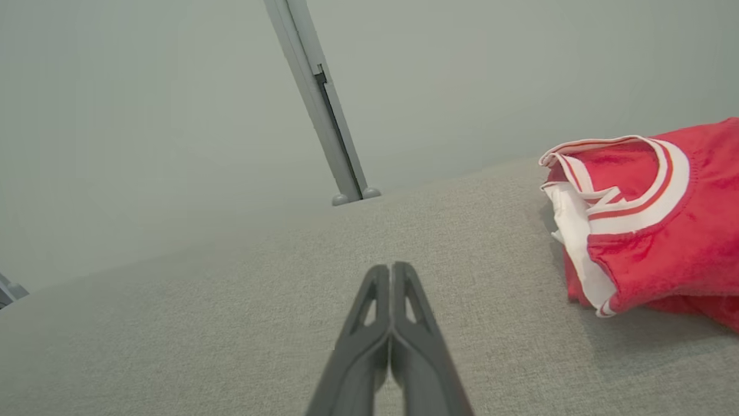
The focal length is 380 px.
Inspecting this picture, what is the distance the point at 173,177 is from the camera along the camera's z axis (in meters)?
0.856

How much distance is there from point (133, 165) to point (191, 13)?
0.357 m

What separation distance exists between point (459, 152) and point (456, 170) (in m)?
0.039

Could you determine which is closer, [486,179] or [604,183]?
[604,183]

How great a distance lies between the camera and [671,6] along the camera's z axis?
2.073 ft

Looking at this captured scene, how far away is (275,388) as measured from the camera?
0.256m

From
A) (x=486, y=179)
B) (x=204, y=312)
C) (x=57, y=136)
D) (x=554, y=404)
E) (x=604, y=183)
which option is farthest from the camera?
(x=57, y=136)

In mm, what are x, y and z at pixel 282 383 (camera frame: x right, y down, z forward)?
(-62, 124, 258)

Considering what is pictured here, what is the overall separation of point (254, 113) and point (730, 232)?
757mm

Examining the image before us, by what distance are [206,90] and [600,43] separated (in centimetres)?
73.9

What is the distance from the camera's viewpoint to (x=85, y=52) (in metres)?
0.746

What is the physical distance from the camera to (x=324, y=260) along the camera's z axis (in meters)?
0.380

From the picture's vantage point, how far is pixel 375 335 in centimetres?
7.7

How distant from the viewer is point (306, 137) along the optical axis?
31.47 inches

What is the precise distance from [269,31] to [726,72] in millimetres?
841

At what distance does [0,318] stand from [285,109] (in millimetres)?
580

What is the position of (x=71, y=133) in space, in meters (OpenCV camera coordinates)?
(-0.638, -0.159, 0.823)

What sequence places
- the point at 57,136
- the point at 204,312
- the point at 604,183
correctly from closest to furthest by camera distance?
the point at 604,183 < the point at 204,312 < the point at 57,136

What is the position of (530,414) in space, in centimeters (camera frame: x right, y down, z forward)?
(8.7, 11.3, 19.3)

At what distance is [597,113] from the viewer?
2.377 ft

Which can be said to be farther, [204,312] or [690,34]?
[690,34]

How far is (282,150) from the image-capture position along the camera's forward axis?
815 millimetres

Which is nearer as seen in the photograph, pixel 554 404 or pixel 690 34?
pixel 554 404
